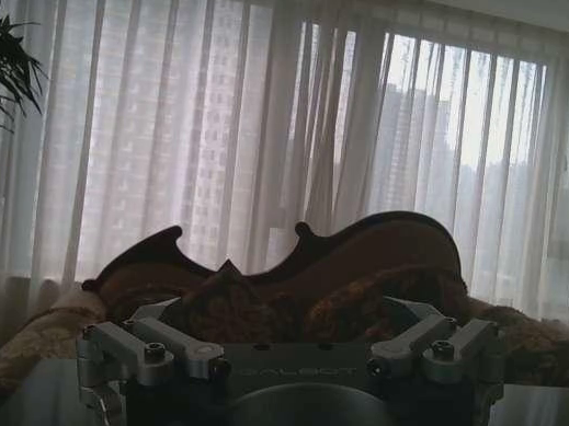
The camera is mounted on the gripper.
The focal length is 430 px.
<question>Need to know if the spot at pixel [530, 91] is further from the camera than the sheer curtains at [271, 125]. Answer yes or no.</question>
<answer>yes</answer>
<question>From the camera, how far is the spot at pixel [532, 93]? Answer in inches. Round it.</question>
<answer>112 inches</answer>
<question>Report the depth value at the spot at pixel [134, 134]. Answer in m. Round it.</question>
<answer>2.27 meters</answer>
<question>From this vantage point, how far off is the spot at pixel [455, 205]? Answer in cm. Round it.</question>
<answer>275 centimeters</answer>
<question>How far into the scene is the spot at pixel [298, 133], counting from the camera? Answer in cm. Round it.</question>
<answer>248 centimeters</answer>
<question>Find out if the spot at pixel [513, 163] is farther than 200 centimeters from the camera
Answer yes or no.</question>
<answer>yes</answer>
